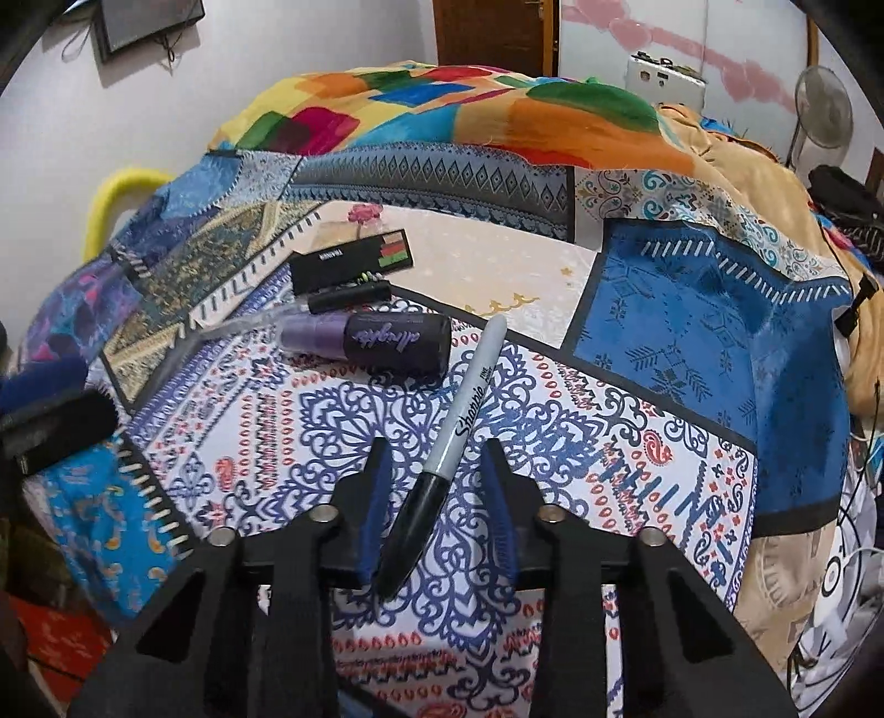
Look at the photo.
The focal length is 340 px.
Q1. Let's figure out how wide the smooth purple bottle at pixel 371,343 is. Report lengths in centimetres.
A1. That'd be about 2.3 centimetres.

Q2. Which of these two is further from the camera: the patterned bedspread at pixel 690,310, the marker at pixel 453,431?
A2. The patterned bedspread is the farther one.

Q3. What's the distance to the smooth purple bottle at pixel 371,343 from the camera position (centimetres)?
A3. 14.2 centimetres or so.

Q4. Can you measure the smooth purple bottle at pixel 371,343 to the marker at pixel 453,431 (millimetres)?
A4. About 50 millimetres, straight-line.

